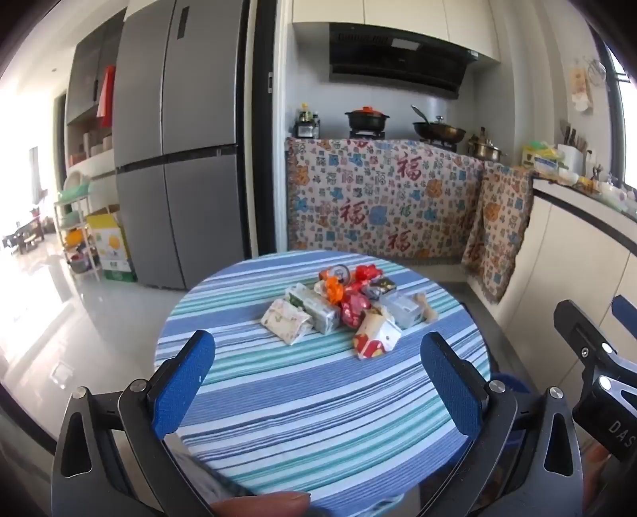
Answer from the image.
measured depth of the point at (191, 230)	1149 mm
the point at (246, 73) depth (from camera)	790 mm
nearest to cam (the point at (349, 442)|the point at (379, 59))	The point at (349, 442)
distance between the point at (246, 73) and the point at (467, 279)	1450 mm
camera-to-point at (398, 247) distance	1099 mm
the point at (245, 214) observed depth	1082 mm
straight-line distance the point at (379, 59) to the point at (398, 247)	1150 mm
